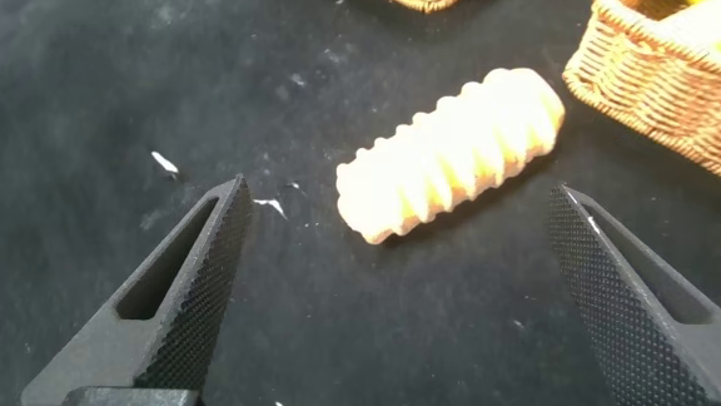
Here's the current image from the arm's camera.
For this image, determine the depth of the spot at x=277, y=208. approximately 0.278 metres
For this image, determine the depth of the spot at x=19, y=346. approximately 0.274 metres
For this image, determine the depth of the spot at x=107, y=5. approximately 0.416 metres
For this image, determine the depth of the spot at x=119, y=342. approximately 0.073 metres
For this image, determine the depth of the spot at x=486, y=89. approximately 0.255 metres
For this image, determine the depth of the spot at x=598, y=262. approximately 0.096 metres
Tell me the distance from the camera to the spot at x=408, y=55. approximately 0.310 metres
